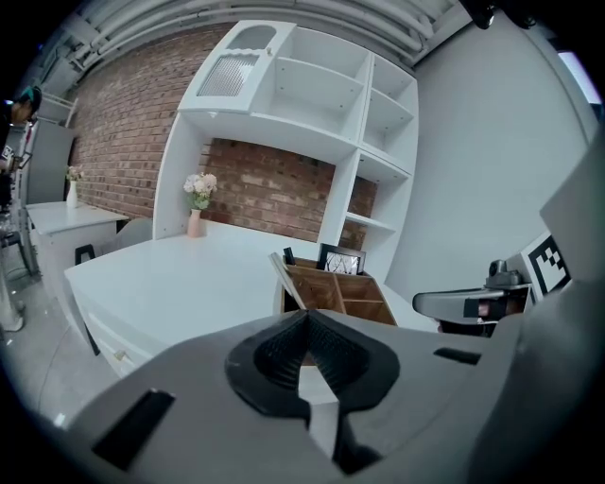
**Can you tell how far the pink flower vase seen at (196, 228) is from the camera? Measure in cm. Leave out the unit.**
57.3

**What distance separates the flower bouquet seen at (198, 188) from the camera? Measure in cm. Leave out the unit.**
47.1

